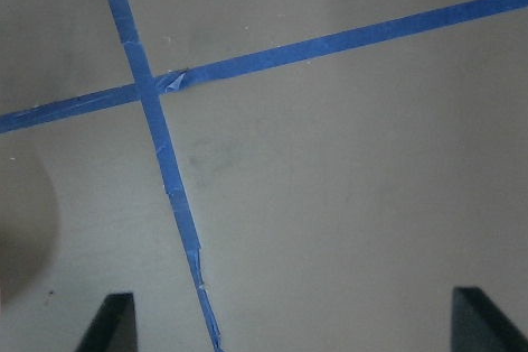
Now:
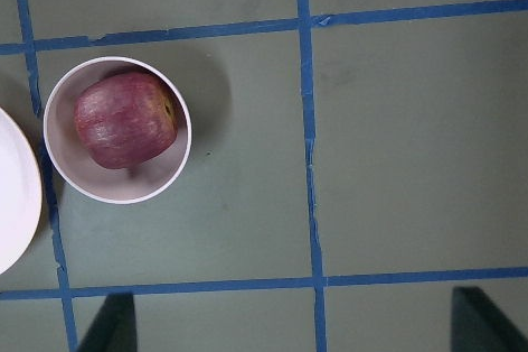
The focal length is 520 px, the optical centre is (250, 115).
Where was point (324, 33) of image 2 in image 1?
[181, 99]
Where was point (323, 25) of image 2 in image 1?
[176, 88]
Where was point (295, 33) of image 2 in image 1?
[137, 105]
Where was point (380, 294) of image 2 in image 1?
out of view
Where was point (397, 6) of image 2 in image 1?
[284, 41]
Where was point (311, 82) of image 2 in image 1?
[177, 173]
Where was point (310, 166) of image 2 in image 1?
[201, 286]
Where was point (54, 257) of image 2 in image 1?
out of view
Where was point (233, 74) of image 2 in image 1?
[57, 179]
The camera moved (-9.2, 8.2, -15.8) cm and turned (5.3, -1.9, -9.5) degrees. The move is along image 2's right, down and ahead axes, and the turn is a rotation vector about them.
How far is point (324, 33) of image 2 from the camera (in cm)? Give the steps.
Match in image 1: (181, 99)
Lens distortion: small
Corrected for the turn = (181, 99) rotated by (-5.3, 1.9, 9.5) degrees = (198, 137)
Disparity in x = 198 - 324 = -126 px
Pixels from centre = 198 - 250 = -52 px
Depth = (focal length * move right - pixels from centre * move ahead) / disparity = (520 * (-9.2) - (-52) * (-15.8)) / (-126) = (-4784 - 821.6) / (-126) = -5605.6 / (-126) = 44.5 cm
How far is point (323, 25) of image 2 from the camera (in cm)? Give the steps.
Match in image 1: (176, 88)
Lens distortion: small
Corrected for the turn = (176, 88) rotated by (-5.3, 1.9, 9.5) degrees = (195, 126)
Disparity in x = 195 - 323 = -128 px
Pixels from centre = 195 - 250 = -55 px
Depth = (focal length * move right - pixels from centre * move ahead) / disparity = (520 * (-9.2) - (-55) * (-15.8)) / (-128) = (-4784 - 869) / (-128) = -5653 / (-128) = 44.2 cm
